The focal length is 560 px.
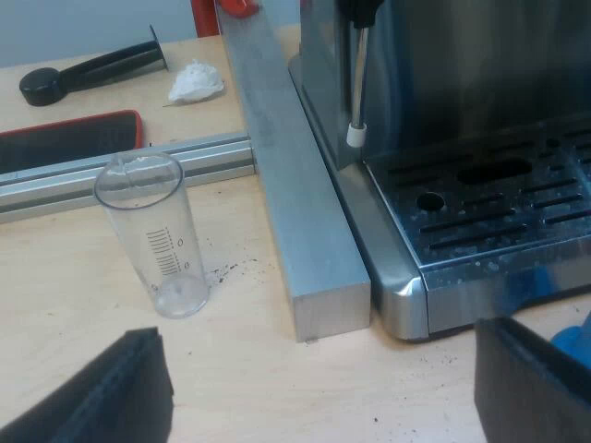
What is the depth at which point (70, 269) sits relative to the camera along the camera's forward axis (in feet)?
1.445

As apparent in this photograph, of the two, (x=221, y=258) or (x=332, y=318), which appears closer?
(x=332, y=318)

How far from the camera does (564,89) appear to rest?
42.6cm

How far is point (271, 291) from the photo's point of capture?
41.2 centimetres

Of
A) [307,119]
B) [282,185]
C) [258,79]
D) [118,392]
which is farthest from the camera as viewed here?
[258,79]

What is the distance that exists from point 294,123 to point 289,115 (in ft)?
0.041

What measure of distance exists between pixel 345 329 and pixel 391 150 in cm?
14.1

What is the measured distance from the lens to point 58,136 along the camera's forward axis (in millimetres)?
543

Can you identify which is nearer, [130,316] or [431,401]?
[431,401]

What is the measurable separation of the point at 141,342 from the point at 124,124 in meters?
0.484

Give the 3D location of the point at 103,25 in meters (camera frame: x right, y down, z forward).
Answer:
(-0.270, -0.286, 0.767)

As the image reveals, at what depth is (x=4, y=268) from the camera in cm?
44.5

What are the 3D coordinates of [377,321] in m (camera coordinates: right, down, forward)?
(0.051, 0.059, 0.386)

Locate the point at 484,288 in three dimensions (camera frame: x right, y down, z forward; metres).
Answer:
(0.112, 0.033, 0.348)

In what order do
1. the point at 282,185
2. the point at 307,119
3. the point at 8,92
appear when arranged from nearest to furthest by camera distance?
the point at 282,185, the point at 307,119, the point at 8,92

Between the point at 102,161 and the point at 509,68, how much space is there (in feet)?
1.105

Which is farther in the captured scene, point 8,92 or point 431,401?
point 8,92

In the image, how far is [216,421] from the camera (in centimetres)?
34.5

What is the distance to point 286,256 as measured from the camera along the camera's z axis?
367 millimetres

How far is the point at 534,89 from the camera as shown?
0.419 metres

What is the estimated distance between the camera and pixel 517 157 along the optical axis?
0.414 metres

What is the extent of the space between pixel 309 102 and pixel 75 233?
0.745ft

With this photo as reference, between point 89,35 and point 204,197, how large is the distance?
1.393 feet
